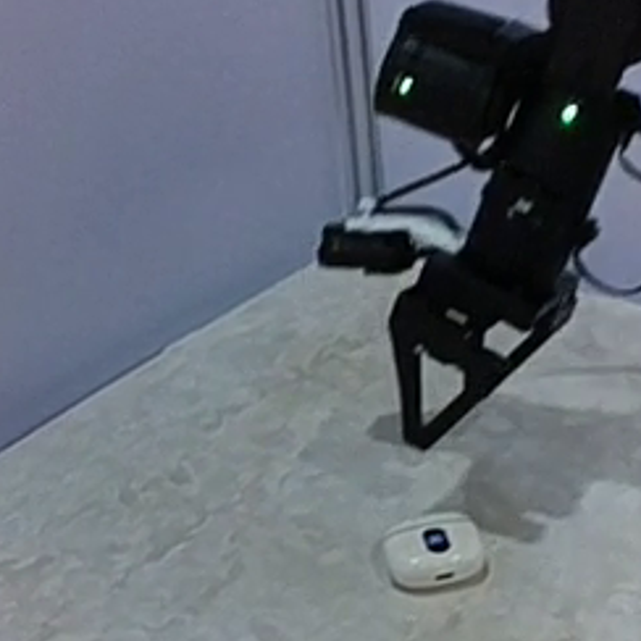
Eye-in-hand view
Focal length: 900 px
### Can you tell how far the white charging case is from the camera?
18.2 inches

### how wide would u say the white charging case is
2.0 inches

